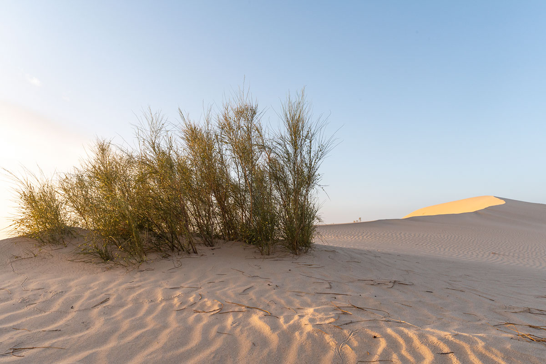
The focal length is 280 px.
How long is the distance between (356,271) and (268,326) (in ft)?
9.93

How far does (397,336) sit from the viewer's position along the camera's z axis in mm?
2627

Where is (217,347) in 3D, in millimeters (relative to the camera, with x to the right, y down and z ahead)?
(-491, 1468, 2506)

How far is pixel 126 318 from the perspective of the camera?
10.0ft

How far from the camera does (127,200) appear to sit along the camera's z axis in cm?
503

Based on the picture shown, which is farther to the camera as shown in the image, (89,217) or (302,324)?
(89,217)

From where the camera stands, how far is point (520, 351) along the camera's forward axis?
2.39 metres

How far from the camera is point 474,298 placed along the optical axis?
14.3 ft

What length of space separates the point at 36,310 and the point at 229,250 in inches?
123

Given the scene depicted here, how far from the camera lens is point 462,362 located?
224 cm

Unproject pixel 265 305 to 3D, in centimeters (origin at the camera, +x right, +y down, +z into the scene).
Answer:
(-10, 151, 346)

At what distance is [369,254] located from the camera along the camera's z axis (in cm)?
726

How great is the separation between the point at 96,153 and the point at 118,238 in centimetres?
197

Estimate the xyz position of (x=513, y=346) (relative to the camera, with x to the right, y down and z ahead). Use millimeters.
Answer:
(2111, 1435, 2471)

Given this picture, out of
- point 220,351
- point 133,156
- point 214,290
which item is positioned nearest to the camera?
point 220,351

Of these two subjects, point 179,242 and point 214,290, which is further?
point 179,242

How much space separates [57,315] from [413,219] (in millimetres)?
21428

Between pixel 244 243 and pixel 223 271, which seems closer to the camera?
pixel 223 271

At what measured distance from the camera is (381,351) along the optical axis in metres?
2.41

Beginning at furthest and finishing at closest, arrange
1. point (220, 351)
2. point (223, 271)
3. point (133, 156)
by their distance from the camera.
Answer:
point (133, 156), point (223, 271), point (220, 351)

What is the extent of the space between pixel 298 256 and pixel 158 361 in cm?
381

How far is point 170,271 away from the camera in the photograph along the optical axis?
463 centimetres

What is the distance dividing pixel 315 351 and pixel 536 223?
25819 mm
